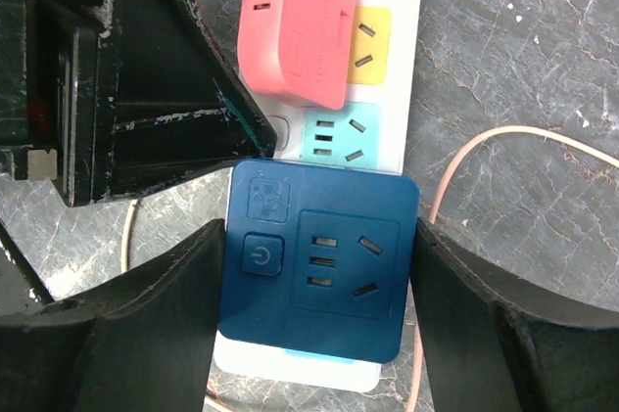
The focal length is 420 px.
Gripper fixed: must the bare turquoise socket @ (x=341, y=138) move left to align with it? Reply YES or NO.
YES
Does moving the gripper forward 7 cm result in the fingertips stopping short of the bare turquoise socket @ (x=341, y=138)? Reply YES or NO.
NO
If the camera-carrying gripper advances 2 cm, do the fingertips travel past the point even with the pink plug @ (x=296, y=22)? Reply YES or NO.
NO
